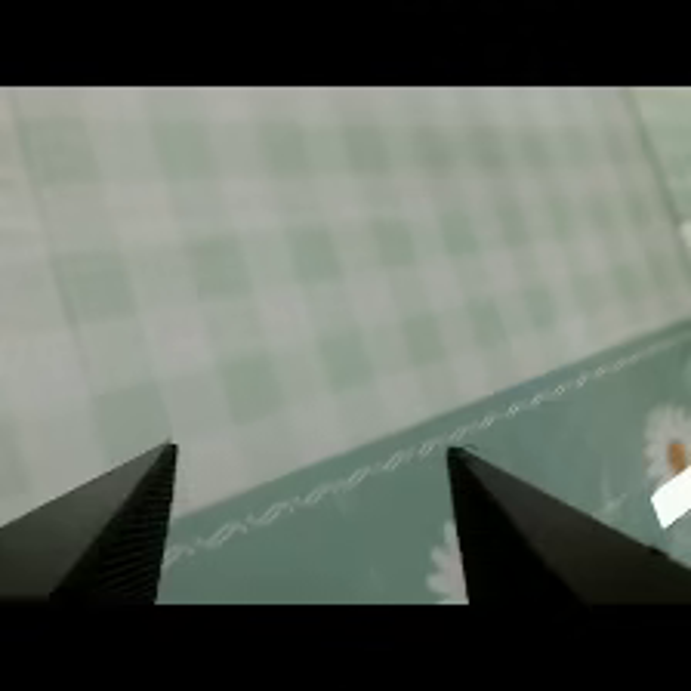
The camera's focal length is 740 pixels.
<question>What's the z-distance of the spot at pixel [556, 149] from the camera?</question>
<answer>The camera's distance to the spot at pixel [556, 149] comes out to 69.1 cm.</answer>
<question>How far away does the spot at pixel [405, 226] sit from the point where this was shot?</question>
<answer>Judging by eye, the spot at pixel [405, 226] is 53.3 cm from the camera.</answer>
<question>The spot at pixel [436, 408]: less than 70 cm from camera? Answer yes or no.</question>
<answer>yes</answer>
<question>Estimate the camera's range to the spot at pixel [198, 273].</question>
<answer>The camera is separated from the spot at pixel [198, 273] by 41.9 cm.</answer>
<question>Compare the depth of the spot at pixel [75, 245] and the spot at pixel [448, 285]. Which is farther?</question>
<answer>Between the spot at pixel [75, 245] and the spot at pixel [448, 285], the greater distance from the camera belongs to the spot at pixel [448, 285].</answer>
